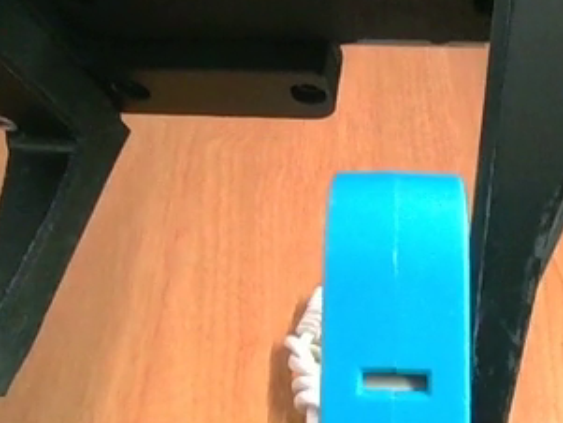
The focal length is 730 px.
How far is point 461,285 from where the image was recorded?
0.078 metres

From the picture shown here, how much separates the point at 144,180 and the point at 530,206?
0.405 meters

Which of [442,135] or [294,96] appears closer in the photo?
[294,96]

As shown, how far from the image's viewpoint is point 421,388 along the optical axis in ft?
0.257

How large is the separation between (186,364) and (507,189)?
0.309 m

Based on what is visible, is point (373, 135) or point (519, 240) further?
point (373, 135)

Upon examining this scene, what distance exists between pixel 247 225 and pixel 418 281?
0.374 metres

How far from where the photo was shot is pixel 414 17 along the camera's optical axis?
0.449 ft

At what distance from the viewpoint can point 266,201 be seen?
0.467 m

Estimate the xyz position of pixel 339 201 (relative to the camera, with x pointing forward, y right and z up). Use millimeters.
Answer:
(84, 7, 1)

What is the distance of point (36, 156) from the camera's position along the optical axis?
15.7cm

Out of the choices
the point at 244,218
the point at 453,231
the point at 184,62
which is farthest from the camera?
the point at 244,218

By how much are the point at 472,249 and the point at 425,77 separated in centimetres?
49.3

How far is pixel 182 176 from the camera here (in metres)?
0.482

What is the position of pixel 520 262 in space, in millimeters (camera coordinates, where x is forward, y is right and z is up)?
(92, 31, -7)

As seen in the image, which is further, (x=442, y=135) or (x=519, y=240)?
(x=442, y=135)

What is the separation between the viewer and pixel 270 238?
0.443m

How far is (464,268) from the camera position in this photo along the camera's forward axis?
0.079 metres

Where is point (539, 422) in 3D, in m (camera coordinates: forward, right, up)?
(0.351, 0.129, -0.106)

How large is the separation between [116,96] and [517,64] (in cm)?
10.1

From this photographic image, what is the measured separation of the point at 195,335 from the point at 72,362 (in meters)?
0.061

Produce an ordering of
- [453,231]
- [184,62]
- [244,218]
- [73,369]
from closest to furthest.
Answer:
1. [453,231]
2. [184,62]
3. [73,369]
4. [244,218]

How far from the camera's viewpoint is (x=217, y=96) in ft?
0.533
